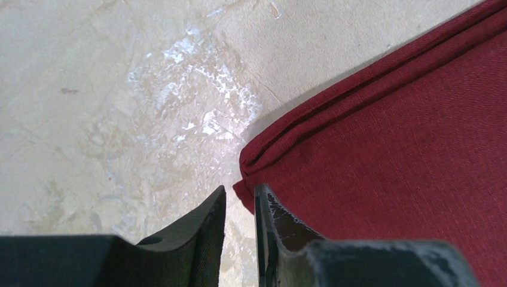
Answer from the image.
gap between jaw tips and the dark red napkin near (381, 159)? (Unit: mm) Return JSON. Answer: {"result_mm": 92}
